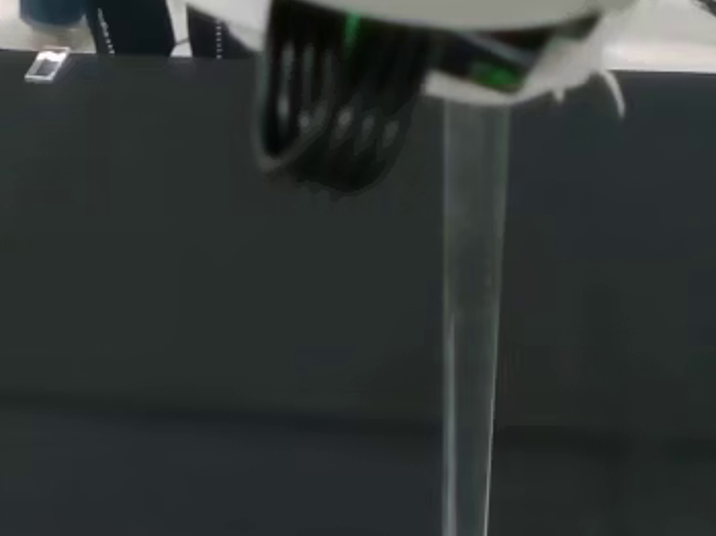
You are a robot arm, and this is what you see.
pixel 590,451 camera depth:
55 cm
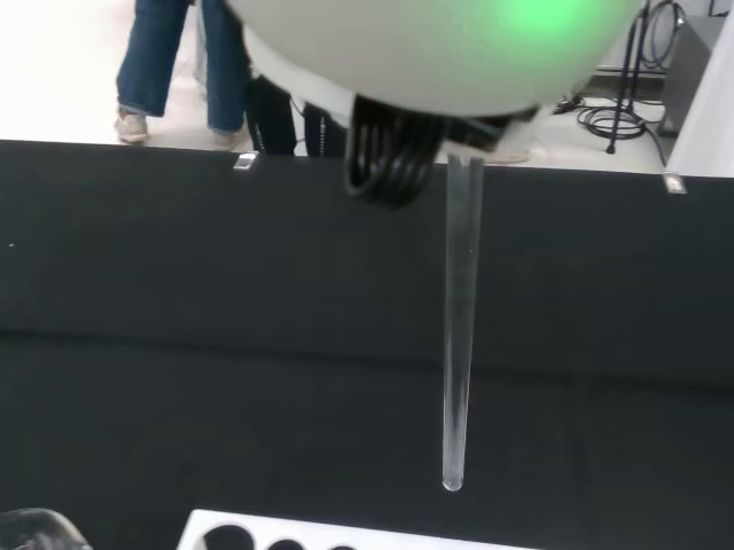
pixel 287,301 camera depth:
64 cm
